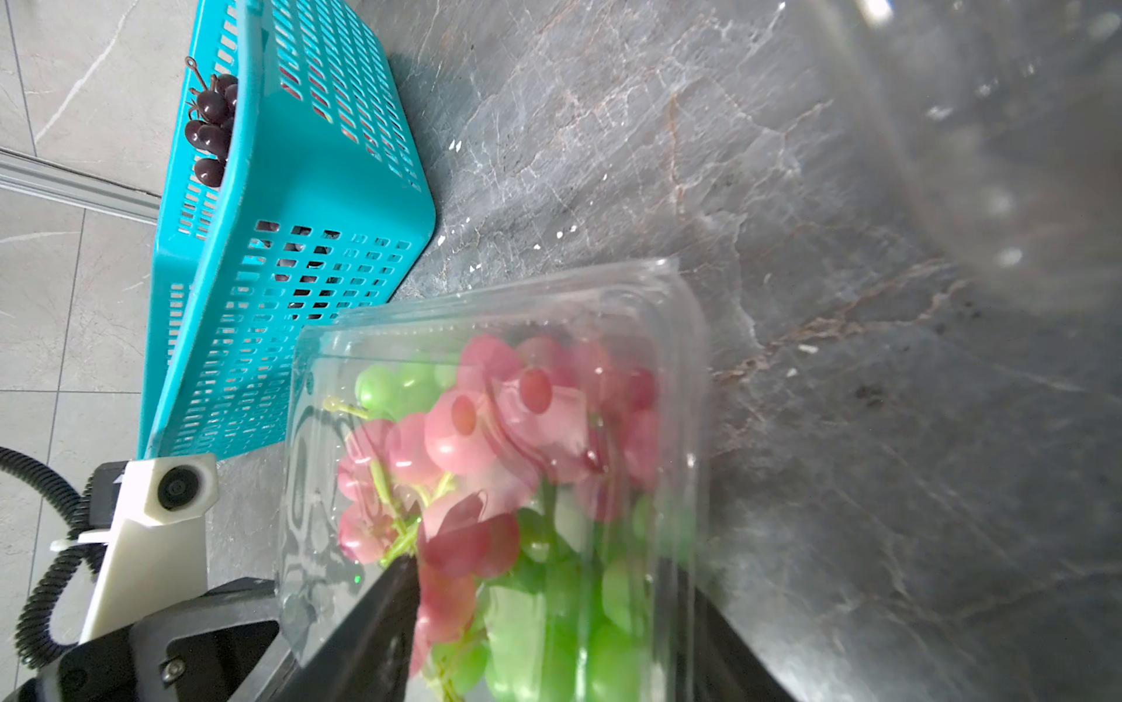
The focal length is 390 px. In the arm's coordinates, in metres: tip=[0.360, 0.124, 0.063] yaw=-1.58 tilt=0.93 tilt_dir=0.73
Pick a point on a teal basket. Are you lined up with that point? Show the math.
Teal basket: pixel (298, 244)
Spot straight below the gripper: (542, 576)
Gap right in the picture ≈ -0.138 m
Gap up in the picture ≈ 0.112 m
Picture right, in the arm's axes = (cos(yaw), sin(yaw)) = (cos(-1.58), sin(-1.58)) = (-0.009, -1.000)
Picture up, in the arm's axes = (-sin(yaw), cos(yaw)) = (1.000, -0.009)
Move = gap right × picture right + gap up × picture up = -0.138 × (-0.009, -1.000) + 0.112 × (1.000, -0.009) = (0.113, 0.137) m
New position = tip + move = (0.360, 0.124) + (0.113, 0.137) = (0.473, 0.261) m
Distance to move = √(0.113² + 0.137²) = 0.178 m
Lined up (within 0.02 m)? 0.178 ≥ 0.02, so no
